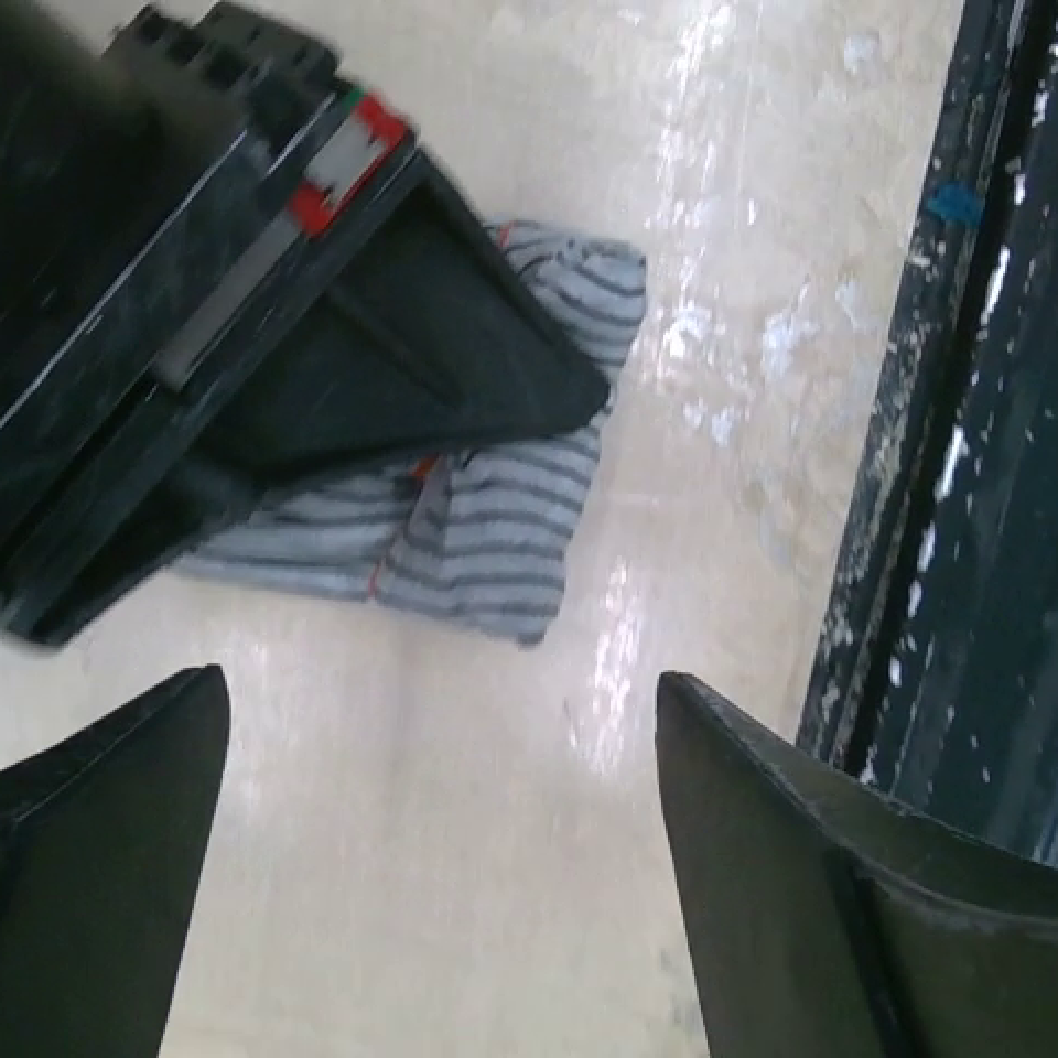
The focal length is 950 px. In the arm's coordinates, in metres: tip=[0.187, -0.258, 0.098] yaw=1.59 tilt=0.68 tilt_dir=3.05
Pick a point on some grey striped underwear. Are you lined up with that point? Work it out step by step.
Grey striped underwear: at (437, 538)
Going straight down, the gripper lands at: (422, 590)
Gap right in the picture ≈ 0.003 m
Gap up in the picture ≈ 0.014 m
Picture right, in the arm's axes = (cos(yaw), sin(yaw)) = (cos(1.59), sin(1.59)) = (-0.019, 1.000)
Picture up, in the arm's axes = (-sin(yaw), cos(yaw)) = (-1.000, -0.019)
Move = gap right × picture right + gap up × picture up = 0.003 × (-0.019, 1.000) + 0.014 × (-1.000, -0.019) = (-0.014, 0.003) m
Goal = tip + move = (0.187, -0.258) + (-0.014, 0.003) = (0.173, -0.255) m
Length of the move = √((-0.014)² + 0.003²) = 0.014 m
Lined up (within 0.02 m)? 0.014 < 0.02, so yes
